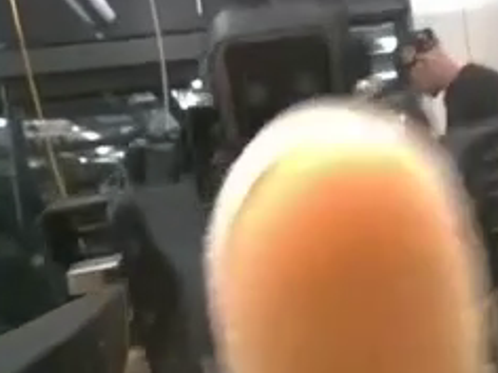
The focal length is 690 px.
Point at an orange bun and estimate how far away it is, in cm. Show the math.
Location: (345, 279)
Opposite edges: (216, 331), (484, 331)
Size in pixels = 484 - 216 = 268 px
True size ≈ 5.5 cm
Depth = focal length × true size / size in pixels = 690 × 5.5 / 268 = 14.2 cm
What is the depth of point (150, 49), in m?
4.474
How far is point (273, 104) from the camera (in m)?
0.262
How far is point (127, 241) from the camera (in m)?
0.229
